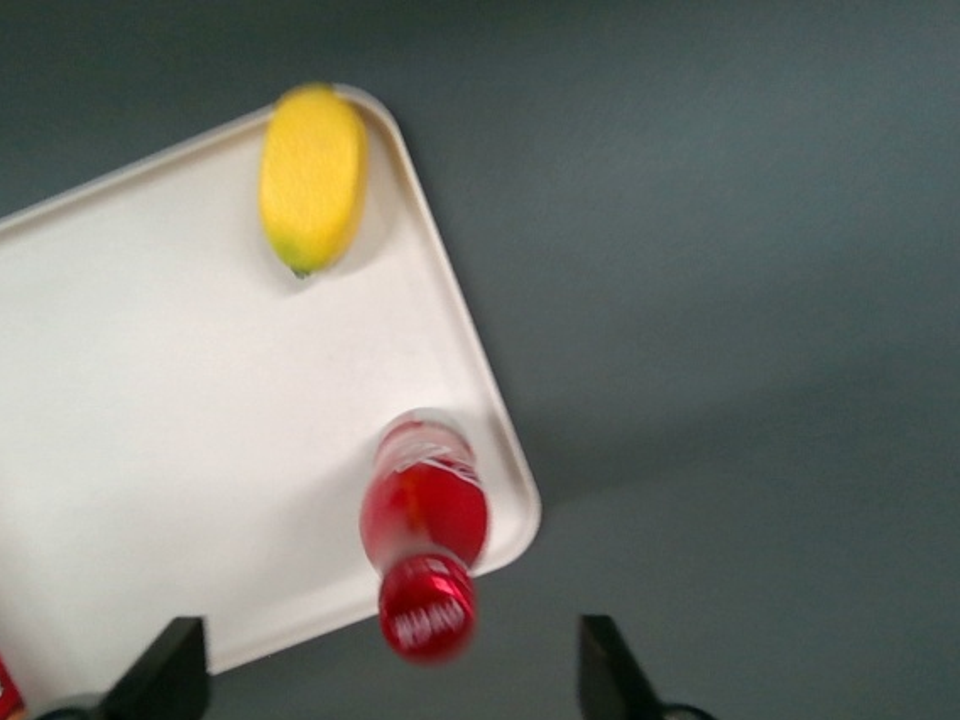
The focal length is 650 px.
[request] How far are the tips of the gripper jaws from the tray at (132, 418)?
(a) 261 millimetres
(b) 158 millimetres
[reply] (a) 261 millimetres
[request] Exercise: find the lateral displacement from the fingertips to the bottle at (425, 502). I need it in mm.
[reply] right by 8 millimetres
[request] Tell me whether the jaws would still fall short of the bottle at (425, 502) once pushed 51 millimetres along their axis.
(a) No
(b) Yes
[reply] (b) Yes
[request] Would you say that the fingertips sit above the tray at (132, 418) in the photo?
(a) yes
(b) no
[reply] (b) no
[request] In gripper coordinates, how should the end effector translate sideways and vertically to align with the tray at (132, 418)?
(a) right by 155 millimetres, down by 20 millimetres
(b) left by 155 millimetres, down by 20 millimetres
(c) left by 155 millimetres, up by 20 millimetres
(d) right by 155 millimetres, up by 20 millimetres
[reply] (c) left by 155 millimetres, up by 20 millimetres
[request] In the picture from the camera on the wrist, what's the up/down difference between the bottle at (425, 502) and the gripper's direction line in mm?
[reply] up by 5 millimetres
